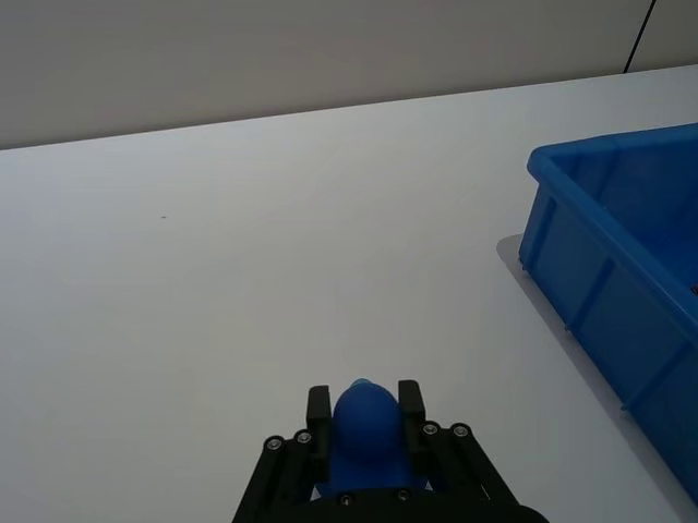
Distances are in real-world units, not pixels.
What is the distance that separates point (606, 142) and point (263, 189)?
217 millimetres

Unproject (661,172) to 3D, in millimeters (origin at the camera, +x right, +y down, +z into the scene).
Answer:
(175, -46, 239)

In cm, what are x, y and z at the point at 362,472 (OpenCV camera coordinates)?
(0.4, 7.8, 15.2)

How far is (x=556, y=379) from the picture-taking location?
0.708 ft

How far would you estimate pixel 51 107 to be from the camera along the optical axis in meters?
0.35

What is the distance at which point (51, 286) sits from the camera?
239 mm

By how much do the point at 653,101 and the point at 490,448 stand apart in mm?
416

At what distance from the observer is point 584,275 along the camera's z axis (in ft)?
0.68

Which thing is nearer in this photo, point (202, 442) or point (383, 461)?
point (383, 461)

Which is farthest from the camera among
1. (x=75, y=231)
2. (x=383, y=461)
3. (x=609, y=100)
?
(x=609, y=100)

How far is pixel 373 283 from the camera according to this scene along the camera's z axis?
0.26 meters

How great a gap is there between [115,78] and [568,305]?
38.1 cm

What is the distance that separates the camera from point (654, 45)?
0.48 meters

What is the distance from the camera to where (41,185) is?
0.30 metres

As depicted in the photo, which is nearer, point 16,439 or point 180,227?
point 16,439

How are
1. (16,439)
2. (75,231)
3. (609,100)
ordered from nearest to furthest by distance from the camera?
(16,439) < (75,231) < (609,100)

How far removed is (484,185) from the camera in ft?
1.07

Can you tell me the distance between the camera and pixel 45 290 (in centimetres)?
23.6

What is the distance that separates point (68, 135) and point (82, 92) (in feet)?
0.14

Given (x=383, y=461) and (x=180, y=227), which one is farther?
(x=180, y=227)

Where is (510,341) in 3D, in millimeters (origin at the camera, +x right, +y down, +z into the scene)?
(87, 47, 232)

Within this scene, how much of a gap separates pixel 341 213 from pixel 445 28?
0.24m

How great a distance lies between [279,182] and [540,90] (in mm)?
304
